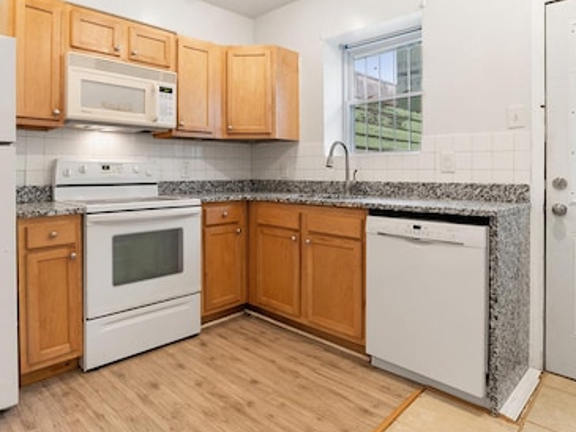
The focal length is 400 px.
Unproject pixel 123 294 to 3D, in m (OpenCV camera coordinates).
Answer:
(-0.98, 0.45, 2.33)

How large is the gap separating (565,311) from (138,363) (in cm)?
237

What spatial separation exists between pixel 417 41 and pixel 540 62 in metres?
0.92

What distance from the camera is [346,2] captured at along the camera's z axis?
118 inches

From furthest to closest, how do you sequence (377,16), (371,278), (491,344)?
1. (377,16)
2. (371,278)
3. (491,344)

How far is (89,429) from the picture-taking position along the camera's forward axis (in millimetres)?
1760

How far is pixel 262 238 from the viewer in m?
3.03

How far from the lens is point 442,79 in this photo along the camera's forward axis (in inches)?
102

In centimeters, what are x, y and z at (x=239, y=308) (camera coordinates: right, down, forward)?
(-41, 71, 324)

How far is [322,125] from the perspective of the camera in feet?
10.8

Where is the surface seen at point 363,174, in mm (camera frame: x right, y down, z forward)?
(553, -332, 3051)

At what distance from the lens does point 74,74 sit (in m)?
2.23

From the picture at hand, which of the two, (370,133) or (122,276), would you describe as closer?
(122,276)

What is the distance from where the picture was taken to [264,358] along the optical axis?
249 centimetres

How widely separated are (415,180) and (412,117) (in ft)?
1.72

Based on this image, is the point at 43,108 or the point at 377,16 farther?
the point at 377,16

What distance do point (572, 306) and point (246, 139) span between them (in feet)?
7.81

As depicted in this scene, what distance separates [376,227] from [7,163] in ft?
6.14

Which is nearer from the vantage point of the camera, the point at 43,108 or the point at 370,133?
the point at 43,108

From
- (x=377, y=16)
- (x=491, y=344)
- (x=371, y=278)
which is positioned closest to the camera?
(x=491, y=344)

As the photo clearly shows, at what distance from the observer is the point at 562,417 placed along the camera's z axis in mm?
2051

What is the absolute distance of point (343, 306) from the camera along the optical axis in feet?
8.42

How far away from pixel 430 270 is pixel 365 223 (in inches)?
17.5
